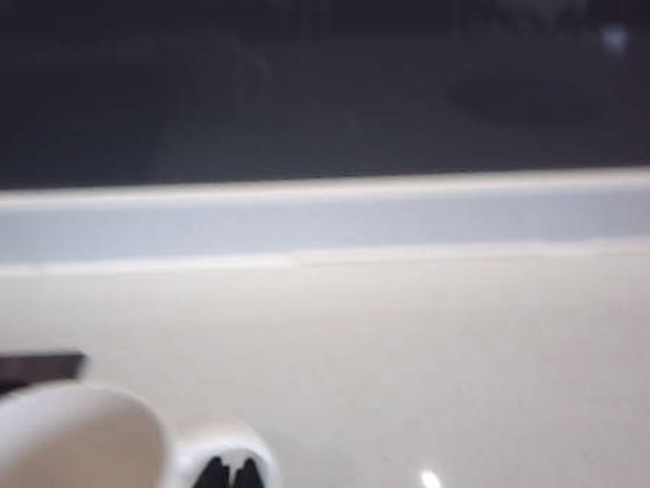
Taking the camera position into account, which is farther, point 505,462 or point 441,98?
point 441,98

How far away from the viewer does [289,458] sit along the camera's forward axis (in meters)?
0.34

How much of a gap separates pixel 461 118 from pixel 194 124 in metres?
0.20

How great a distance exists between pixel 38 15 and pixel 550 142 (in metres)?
0.38

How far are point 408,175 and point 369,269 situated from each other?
3.13 inches

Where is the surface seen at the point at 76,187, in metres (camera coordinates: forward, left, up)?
(0.491, 0.189, 0.043)

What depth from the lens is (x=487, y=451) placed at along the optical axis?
34.1 centimetres

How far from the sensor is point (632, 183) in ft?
1.64

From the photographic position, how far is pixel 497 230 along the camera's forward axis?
508mm

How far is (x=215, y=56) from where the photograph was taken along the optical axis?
1.483 ft

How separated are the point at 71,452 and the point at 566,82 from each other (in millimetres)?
410

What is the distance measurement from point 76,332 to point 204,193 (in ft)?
0.44

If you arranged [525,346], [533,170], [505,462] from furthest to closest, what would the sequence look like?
1. [533,170]
2. [525,346]
3. [505,462]

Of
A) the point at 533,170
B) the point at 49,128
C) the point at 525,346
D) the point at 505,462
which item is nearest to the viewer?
the point at 505,462

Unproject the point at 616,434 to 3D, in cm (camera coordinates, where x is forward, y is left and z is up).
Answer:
(35.2, -15.2, -9.9)

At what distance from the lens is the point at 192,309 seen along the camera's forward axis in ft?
1.48

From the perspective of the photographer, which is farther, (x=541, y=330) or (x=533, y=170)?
(x=533, y=170)

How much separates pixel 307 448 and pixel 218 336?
0.11 meters

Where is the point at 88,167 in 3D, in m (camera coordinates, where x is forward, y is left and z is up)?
(0.484, 0.178, 0.058)

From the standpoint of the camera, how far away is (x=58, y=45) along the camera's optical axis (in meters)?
0.44

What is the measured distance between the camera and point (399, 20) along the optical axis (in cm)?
45.1

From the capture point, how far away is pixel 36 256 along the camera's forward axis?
490mm

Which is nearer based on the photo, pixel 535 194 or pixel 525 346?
pixel 525 346
